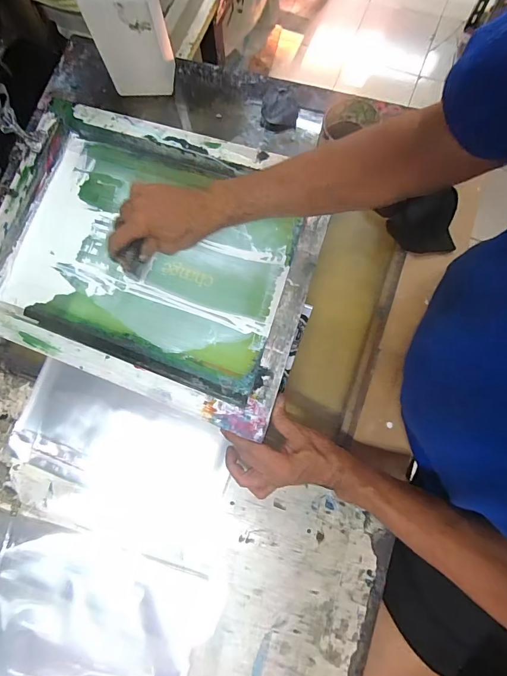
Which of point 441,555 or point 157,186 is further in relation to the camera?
point 157,186

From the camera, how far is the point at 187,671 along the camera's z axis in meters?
0.460

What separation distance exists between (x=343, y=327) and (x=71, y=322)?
1.312ft

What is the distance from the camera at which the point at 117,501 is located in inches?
19.45

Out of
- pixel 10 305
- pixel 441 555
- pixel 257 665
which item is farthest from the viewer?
pixel 10 305

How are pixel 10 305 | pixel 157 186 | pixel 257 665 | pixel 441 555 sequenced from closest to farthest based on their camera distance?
pixel 441 555
pixel 157 186
pixel 257 665
pixel 10 305

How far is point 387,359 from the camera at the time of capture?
1.699ft

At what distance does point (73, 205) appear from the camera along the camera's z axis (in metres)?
0.540

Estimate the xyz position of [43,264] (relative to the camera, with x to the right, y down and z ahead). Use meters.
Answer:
(-0.316, -0.112, 0.530)

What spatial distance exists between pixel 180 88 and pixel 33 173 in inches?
10.85

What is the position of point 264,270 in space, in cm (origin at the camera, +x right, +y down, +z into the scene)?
(1.4, -9.5, 50.8)

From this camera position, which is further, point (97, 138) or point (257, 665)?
point (97, 138)

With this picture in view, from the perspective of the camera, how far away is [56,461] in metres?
0.500

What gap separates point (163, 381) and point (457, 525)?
34.2cm

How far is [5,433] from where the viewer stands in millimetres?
505

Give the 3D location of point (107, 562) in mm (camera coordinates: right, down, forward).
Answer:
(-190, 289, 481)

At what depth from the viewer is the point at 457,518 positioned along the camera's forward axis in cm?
38.1

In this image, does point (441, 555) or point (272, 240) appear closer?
point (441, 555)

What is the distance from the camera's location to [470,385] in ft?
0.915

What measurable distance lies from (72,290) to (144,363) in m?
0.158

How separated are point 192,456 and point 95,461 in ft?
0.436

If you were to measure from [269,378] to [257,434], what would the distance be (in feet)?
0.218

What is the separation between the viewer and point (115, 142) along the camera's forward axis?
540mm
